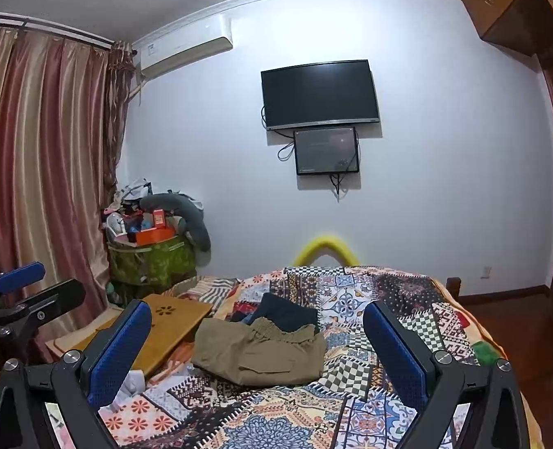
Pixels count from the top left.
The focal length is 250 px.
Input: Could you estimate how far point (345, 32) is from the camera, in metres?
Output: Somewhere near 1.37 m.
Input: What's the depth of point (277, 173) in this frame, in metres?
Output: The depth is 1.70 m.
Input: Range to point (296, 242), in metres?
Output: Roughly 1.75 m.
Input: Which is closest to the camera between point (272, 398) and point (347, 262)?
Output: Point (272, 398) is nearer the lens.
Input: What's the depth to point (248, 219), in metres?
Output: That's 1.81 m.
